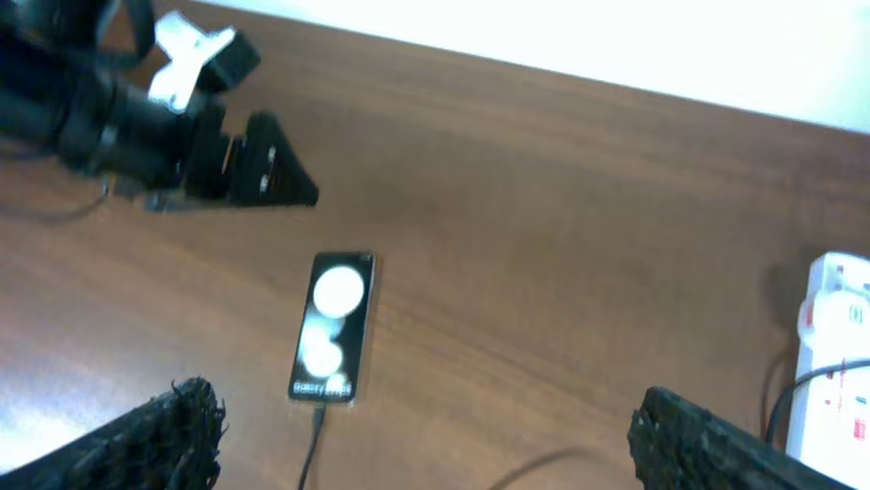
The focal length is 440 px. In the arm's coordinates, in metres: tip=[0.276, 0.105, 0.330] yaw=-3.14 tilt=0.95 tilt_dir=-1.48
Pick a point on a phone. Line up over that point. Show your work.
Phone: pixel (328, 362)
Where the gripper would land: (477, 472)
Error right in the image ≈ -0.149 m
Error up in the image ≈ 0.099 m
Image right, in the arm's axes = (cos(yaw), sin(yaw)) = (cos(-3.14), sin(-3.14)) = (-1.000, -0.002)
Image up, in the arm's axes = (-sin(yaw), cos(yaw)) = (0.002, -1.000)
Move = error right × image right + error up × image up = -0.149 × (-1.000, -0.002) + 0.099 × (0.002, -1.000) = (0.149, -0.099) m
Goal = tip + move = (0.276, 0.105) + (0.149, -0.099) = (0.425, 0.006) m
Distance to move = √(0.149² + (-0.099)²) = 0.179 m
Lined up before moving (within 0.02 m)? 0.179 ≥ 0.02, so no
